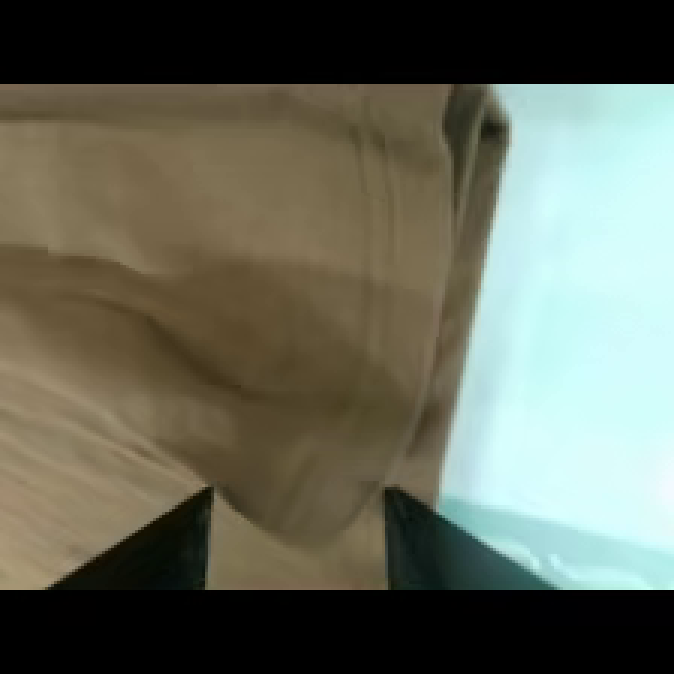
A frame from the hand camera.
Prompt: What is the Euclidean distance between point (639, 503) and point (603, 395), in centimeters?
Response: about 4.0cm

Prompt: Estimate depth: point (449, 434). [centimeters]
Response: about 22.1cm

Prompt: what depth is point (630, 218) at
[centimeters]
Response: about 16.5cm

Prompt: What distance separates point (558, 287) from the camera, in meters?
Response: about 0.181m

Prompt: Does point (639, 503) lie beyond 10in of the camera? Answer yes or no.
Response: no

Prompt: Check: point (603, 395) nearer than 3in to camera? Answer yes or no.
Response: no

